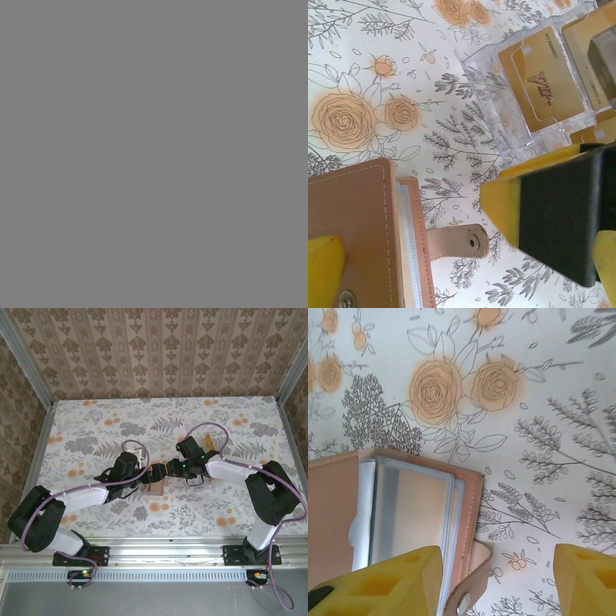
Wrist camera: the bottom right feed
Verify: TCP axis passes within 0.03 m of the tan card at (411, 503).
No
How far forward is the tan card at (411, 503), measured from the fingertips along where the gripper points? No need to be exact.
Around 0.06 m
